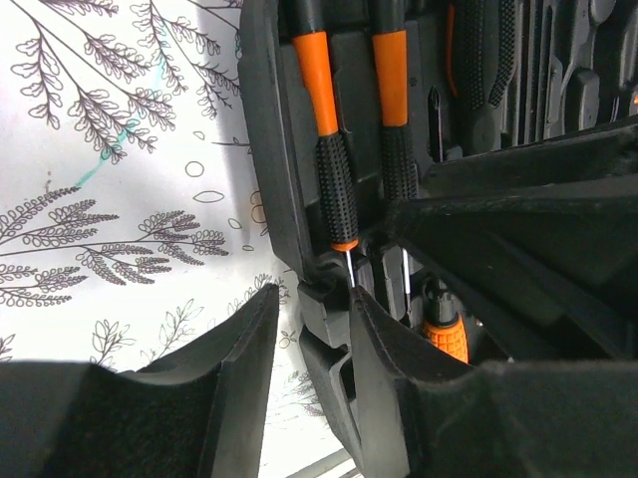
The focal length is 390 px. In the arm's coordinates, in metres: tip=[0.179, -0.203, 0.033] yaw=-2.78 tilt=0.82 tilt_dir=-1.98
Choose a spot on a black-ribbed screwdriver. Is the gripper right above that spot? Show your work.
Black-ribbed screwdriver: pixel (304, 20)
Spot straight below the gripper: (311, 292)
Offset right in the image ≈ -0.004 m
Offset up in the image ≈ 0.092 m
Image right, in the arm's axes = (cos(yaw), sin(yaw)) = (cos(-2.78), sin(-2.78)) = (-0.935, -0.354)
Image up, in the arm's axes = (-sin(yaw), cos(yaw)) = (0.354, -0.935)
Move = offset right × image right + offset up × image up = -0.004 × (-0.935, -0.354) + 0.092 × (0.354, -0.935) = (0.036, -0.085) m
New position = tip + move = (0.179, -0.203) + (0.036, -0.085) = (0.215, -0.288) m
Distance to move = √(0.036² + (-0.085)²) = 0.092 m
Lined up (within 0.02 m)? 0.092 ≥ 0.02, so no
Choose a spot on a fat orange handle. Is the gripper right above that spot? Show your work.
Fat orange handle: pixel (449, 339)
Spot straight below the gripper: (311, 292)
Offset right in the image ≈ 0.091 m
Offset up in the image ≈ -0.053 m
Image right, in the arm's axes = (cos(yaw), sin(yaw)) = (cos(-2.78), sin(-2.78)) = (-0.935, -0.354)
Image up, in the arm's axes = (-sin(yaw), cos(yaw)) = (0.354, -0.935)
Move = offset right × image right + offset up × image up = 0.091 × (-0.935, -0.354) + (-0.053) × (0.354, -0.935) = (-0.104, 0.017) m
New position = tip + move = (0.179, -0.203) + (-0.104, 0.017) = (0.075, -0.186) m
Distance to move = √((-0.104)² + 0.017²) = 0.105 m
Lined up (within 0.02 m)? 0.105 ≥ 0.02, so no
